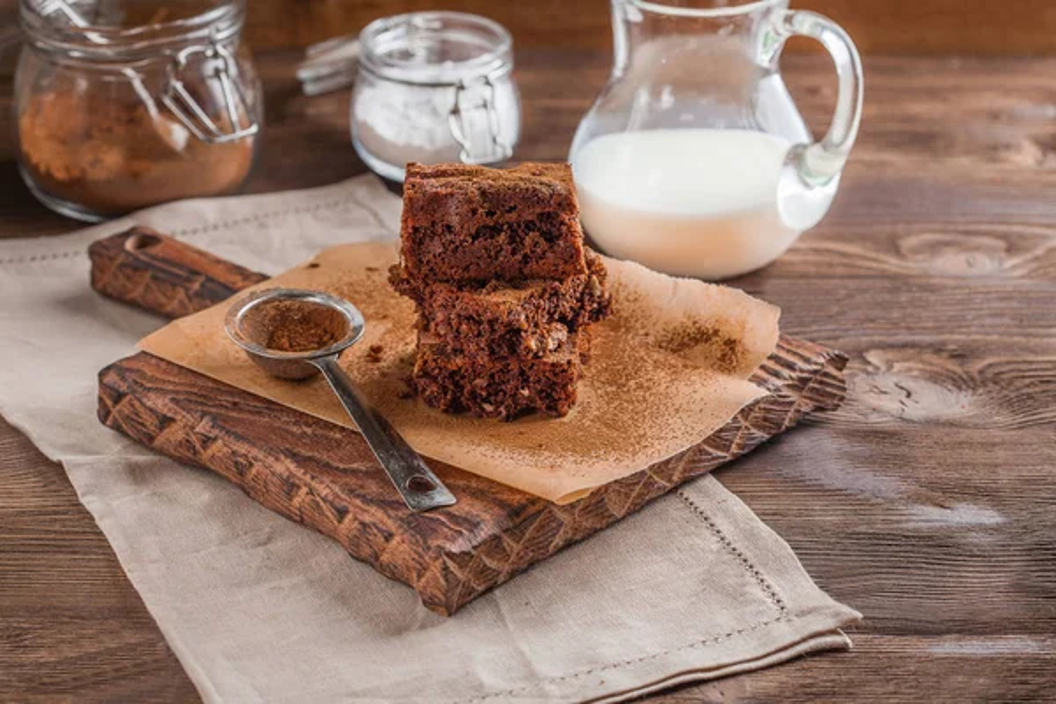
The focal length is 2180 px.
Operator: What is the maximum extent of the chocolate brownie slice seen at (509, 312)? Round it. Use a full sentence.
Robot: The longest side of the chocolate brownie slice seen at (509, 312) is approximately 7 centimeters.
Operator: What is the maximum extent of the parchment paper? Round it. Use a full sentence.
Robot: The longest side of the parchment paper is approximately 23 centimeters.
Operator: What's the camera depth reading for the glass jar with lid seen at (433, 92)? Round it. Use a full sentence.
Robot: The depth of the glass jar with lid seen at (433, 92) is 99 centimeters.
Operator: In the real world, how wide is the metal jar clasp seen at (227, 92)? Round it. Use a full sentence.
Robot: The real-world width of the metal jar clasp seen at (227, 92) is close to 3 centimeters.
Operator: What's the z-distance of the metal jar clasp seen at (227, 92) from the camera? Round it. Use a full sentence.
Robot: The camera sees the metal jar clasp seen at (227, 92) at a depth of 95 centimeters.
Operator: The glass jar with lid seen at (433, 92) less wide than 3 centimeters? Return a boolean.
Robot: False
